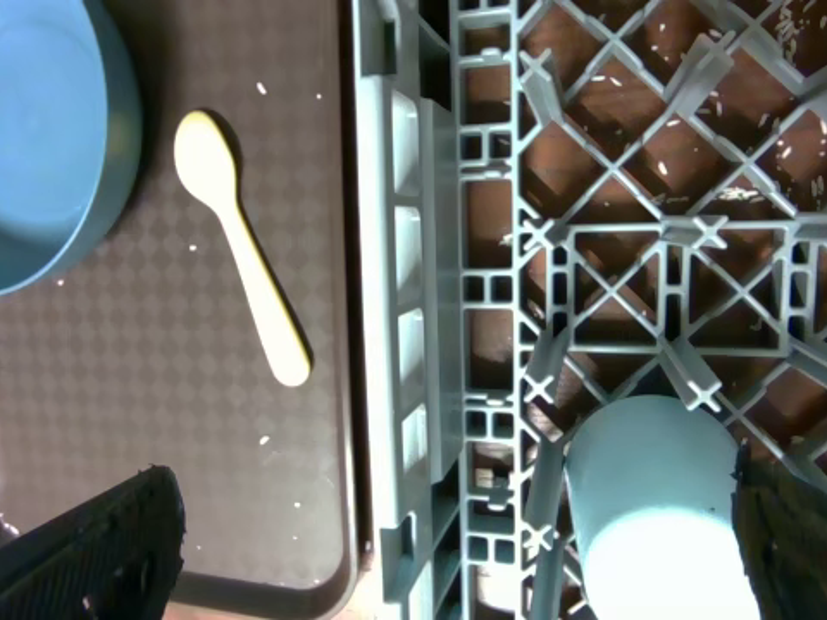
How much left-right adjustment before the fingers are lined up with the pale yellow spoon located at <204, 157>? Roughly 13.4 centimeters to the left.
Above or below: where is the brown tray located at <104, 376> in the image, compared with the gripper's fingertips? The brown tray located at <104, 376> appears above the gripper's fingertips in the image.
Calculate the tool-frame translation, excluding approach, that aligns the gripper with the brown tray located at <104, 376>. The sideways and vertical offset from the gripper's axis to the brown tray located at <104, 376> is 21.6 centimeters to the left and 11.3 centimeters down.
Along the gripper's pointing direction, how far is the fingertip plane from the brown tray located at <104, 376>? I'd say 22.5 centimeters.
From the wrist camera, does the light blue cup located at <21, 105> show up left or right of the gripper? Going by the photo, left.
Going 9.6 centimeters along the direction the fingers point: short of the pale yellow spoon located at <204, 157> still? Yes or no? Yes.
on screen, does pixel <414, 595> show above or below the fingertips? Pixel <414, 595> appears below the fingertips in the image.
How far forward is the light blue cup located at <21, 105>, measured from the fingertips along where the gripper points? Something like 28.0 centimeters.
